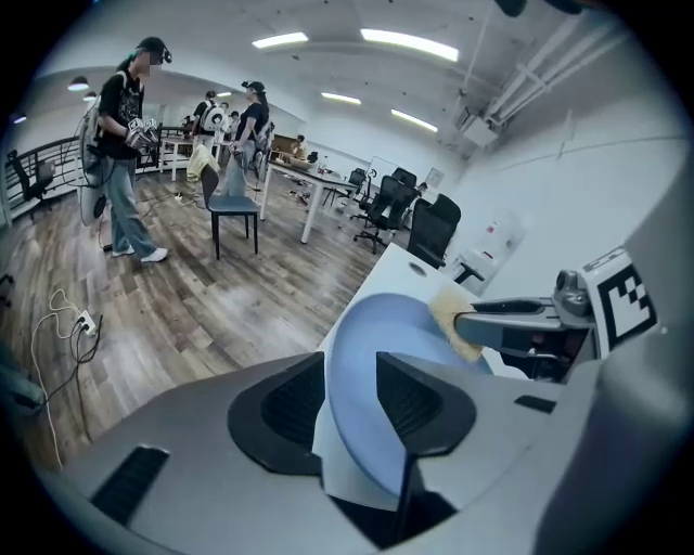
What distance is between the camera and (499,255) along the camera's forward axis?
3.766ft

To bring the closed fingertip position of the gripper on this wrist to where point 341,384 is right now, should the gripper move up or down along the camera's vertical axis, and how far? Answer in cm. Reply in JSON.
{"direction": "down", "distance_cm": 4.6}

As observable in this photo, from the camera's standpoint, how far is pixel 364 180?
4.59 m

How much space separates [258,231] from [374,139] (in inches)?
179.82

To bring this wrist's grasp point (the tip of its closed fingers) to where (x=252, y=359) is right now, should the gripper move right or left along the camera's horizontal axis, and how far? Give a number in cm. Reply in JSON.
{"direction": "left", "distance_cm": 53.0}

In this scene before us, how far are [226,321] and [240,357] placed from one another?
0.812ft

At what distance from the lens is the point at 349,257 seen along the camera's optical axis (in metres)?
2.03

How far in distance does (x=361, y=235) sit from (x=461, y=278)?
169.4cm

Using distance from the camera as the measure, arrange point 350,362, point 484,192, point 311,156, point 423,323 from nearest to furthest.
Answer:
point 350,362, point 423,323, point 484,192, point 311,156

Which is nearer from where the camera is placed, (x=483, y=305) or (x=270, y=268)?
(x=483, y=305)

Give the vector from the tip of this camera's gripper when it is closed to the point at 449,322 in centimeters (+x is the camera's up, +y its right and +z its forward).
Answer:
(0.2, 9.8, 4.7)

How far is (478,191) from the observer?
232.2 centimetres

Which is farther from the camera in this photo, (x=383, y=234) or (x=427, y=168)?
(x=427, y=168)

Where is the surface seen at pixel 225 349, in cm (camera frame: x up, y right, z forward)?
(-39.6, -66.7, 70.0)

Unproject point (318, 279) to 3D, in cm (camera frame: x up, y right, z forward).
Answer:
(-3.6, -29.5, 146.9)

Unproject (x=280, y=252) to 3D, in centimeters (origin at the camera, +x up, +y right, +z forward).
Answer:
(23.3, -70.8, 156.2)

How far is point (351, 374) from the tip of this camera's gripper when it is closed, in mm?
62

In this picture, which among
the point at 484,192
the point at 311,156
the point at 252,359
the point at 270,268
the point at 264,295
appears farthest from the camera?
the point at 311,156

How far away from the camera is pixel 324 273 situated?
1.57m

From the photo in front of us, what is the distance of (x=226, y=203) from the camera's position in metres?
1.02

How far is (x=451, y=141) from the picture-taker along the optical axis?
340.9cm

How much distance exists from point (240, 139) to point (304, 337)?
2.15m

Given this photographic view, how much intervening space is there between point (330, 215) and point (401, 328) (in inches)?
125.60

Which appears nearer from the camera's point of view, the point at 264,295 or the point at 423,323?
the point at 423,323

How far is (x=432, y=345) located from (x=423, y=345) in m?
0.02

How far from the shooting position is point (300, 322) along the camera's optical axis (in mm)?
1044

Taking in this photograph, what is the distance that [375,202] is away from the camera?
226.0 centimetres
